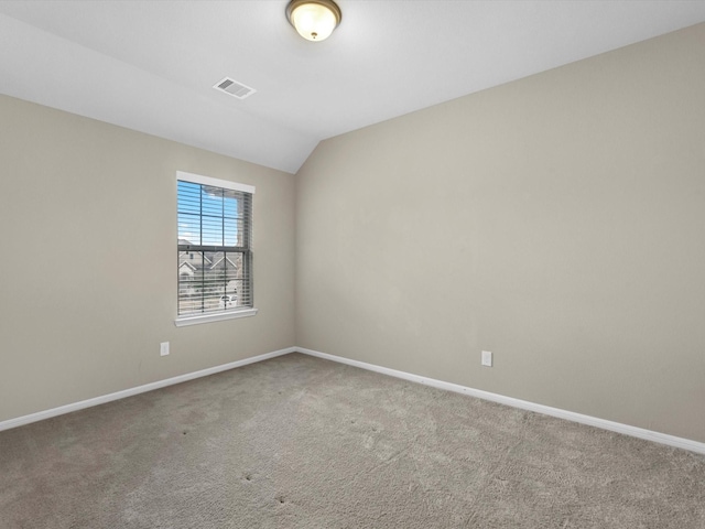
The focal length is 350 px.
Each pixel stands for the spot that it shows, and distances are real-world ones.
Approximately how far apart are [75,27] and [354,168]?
8.47ft

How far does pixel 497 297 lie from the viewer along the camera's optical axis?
3.06 meters

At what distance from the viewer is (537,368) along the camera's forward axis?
2.86 meters

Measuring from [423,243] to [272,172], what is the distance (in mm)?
2150

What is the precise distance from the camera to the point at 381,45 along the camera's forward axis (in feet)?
8.04

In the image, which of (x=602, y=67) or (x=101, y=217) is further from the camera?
(x=101, y=217)

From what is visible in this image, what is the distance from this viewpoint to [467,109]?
320 cm

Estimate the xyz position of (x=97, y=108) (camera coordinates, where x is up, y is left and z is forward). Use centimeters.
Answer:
(129, 211, 290)

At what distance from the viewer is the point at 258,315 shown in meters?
4.27

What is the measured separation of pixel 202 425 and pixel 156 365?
3.67 ft

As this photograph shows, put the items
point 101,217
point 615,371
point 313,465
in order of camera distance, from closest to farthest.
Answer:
point 313,465 → point 615,371 → point 101,217

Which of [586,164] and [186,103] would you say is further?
[186,103]

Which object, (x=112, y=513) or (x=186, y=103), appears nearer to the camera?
(x=112, y=513)

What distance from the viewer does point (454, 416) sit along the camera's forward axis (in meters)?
2.79

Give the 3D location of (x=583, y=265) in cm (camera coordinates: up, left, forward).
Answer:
(0, -175, 266)

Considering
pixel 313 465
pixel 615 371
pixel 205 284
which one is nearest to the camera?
pixel 313 465

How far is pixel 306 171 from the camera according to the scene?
179 inches

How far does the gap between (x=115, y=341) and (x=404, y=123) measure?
344 centimetres

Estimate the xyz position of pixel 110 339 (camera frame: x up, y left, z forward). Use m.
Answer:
(-0.67, 2.13, 3.08)

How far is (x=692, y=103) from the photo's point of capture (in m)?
2.27

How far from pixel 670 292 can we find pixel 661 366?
507 millimetres

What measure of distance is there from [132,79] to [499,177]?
312 centimetres

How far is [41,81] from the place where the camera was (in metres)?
2.54
